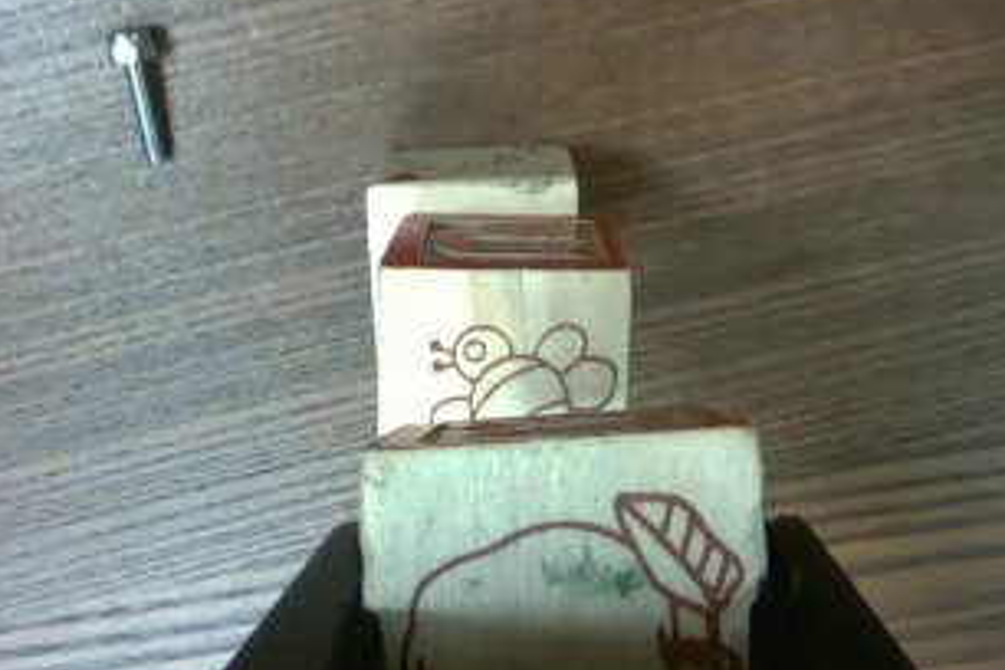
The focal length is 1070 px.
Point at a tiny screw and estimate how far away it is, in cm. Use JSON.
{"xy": [129, 41], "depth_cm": 17.1}
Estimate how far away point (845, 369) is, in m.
0.195
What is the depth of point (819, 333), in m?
0.193
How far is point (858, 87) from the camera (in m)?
0.184
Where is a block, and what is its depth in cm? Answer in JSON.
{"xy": [563, 530], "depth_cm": 8.1}
